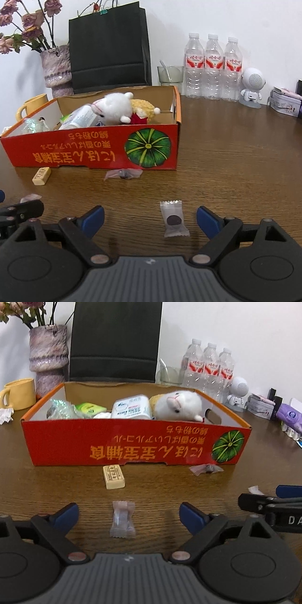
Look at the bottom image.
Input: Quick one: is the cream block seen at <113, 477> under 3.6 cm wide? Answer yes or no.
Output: Yes.
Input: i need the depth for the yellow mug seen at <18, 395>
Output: 39.5 cm.
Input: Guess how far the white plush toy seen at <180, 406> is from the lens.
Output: 24.8 cm.
